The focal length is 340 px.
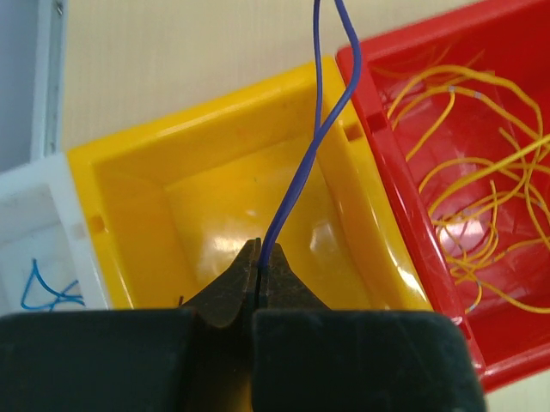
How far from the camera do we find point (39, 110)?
0.796ft

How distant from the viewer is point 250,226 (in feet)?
0.689

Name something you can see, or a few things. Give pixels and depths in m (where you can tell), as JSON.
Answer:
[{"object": "white bin", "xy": [35, 225], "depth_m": 0.177}, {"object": "blue cable", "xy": [295, 185]}]

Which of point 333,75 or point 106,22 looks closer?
point 333,75

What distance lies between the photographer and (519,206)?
0.202m

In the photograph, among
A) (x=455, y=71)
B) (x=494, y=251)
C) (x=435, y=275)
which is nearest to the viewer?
(x=435, y=275)

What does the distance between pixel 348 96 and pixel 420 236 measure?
0.203 ft

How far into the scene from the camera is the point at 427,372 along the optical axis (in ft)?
0.098

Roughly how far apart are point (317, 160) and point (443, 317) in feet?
0.590

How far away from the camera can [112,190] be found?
149 millimetres

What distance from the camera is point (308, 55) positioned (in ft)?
0.717

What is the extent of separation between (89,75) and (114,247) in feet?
0.482

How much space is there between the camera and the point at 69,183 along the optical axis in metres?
0.140

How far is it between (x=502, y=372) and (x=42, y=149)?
0.316 metres

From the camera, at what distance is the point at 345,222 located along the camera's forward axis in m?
0.191

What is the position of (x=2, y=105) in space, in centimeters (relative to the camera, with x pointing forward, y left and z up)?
(23.7, 19.6, 7.5)

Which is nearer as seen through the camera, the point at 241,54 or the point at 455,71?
the point at 455,71

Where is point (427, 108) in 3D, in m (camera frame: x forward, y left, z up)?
(0.206, -0.093, 0.063)
